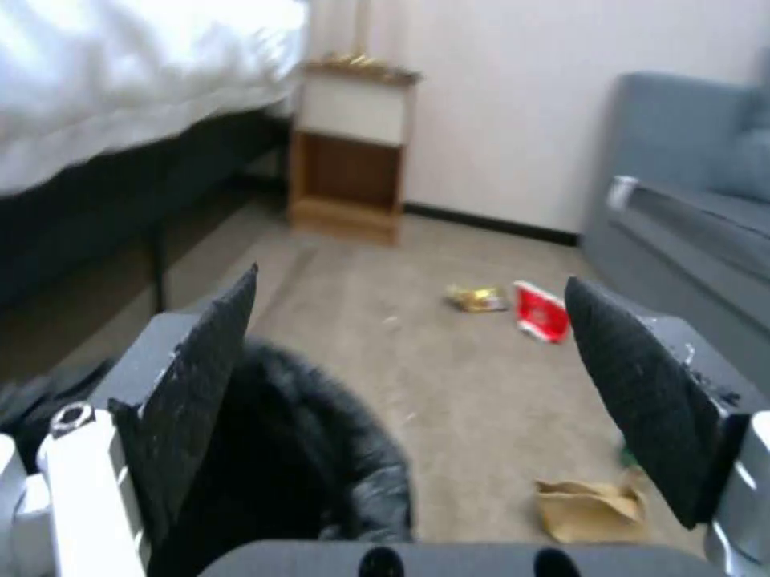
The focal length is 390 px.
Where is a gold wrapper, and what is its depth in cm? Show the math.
Pixel: (485, 299)
Edges: (447, 298), (507, 300)
Size in pixels = sqrt((507 - 447)**2 + (300 - 298)**2) = 60 px
Real size ~ 18.7 cm
Depth = focal length * real size / size in pixels = 390 * 18.7 / 60 = 121.5 cm
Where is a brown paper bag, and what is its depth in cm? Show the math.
Pixel: (578, 511)
Edges: (541, 516), (645, 505)
Size in pixels = sqrt((645 - 541)**2 + (516 - 505)**2) = 105 px
Real size ~ 15.3 cm
Depth = focal length * real size / size in pixels = 390 * 15.3 / 105 = 56.8 cm
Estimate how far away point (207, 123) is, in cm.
91.1
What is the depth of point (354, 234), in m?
1.45
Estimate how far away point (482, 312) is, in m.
1.14
